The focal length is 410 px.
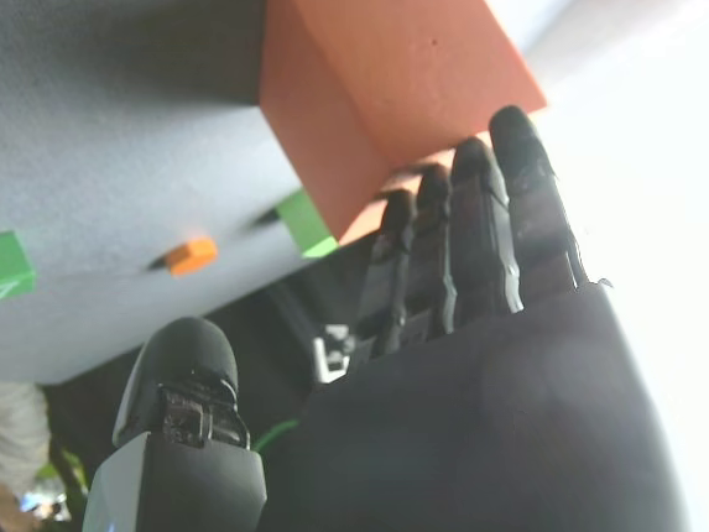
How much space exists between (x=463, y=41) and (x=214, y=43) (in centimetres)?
12.1

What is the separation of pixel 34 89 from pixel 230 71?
0.292 feet

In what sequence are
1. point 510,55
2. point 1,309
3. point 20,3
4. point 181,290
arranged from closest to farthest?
point 20,3
point 510,55
point 1,309
point 181,290

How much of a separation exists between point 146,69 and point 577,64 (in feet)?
1.391

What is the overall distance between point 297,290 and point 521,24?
2.393 ft

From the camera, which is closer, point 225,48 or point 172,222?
point 225,48

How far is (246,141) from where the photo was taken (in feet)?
1.009

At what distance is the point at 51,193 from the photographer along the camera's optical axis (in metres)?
0.253

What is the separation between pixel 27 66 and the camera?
171 mm

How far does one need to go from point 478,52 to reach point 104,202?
25.3 cm

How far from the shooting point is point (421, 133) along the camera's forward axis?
0.174m

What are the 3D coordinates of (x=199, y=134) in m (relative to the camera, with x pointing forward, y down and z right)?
(0.271, -0.083, -0.097)

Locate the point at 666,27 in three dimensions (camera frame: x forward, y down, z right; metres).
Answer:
(0.352, -0.224, 0.291)

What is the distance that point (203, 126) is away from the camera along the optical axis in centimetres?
26.7

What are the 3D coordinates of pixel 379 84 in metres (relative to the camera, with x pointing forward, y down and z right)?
(0.175, -0.077, 0.011)

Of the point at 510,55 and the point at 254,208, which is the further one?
the point at 254,208

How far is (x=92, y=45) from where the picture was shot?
0.176 metres

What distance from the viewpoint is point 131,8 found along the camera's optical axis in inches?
6.67

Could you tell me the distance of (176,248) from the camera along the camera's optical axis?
1.425 feet

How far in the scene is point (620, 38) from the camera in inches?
15.01

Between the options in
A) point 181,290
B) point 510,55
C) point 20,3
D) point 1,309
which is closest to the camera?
point 20,3

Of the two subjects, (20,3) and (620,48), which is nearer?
(20,3)

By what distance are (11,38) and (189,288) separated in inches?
18.81
